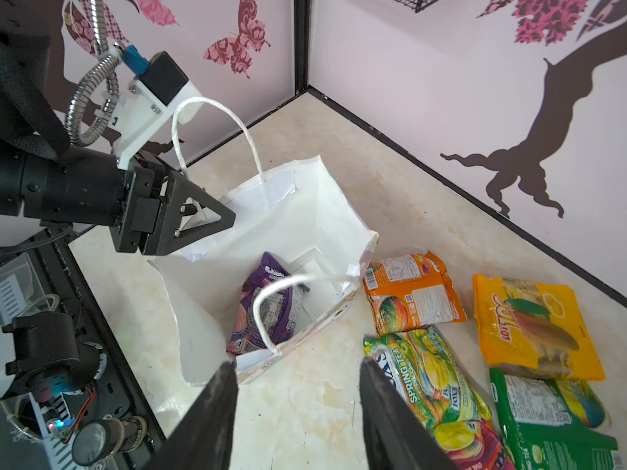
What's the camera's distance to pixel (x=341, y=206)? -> Around 30.8 centimetres
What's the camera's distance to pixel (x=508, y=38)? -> Around 45.1 centimetres
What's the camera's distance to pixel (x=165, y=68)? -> Around 19.6 centimetres
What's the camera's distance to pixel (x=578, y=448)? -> Around 39.1 centimetres
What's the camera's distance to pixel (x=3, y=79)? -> Around 12.3 centimetres
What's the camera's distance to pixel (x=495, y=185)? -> Around 60.7 centimetres
